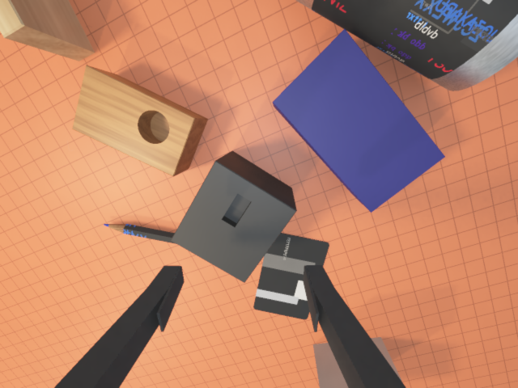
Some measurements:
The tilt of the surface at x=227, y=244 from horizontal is 0°.
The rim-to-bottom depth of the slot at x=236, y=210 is 7 millimetres.
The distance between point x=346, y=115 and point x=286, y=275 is 148 millimetres.
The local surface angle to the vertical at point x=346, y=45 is 90°.
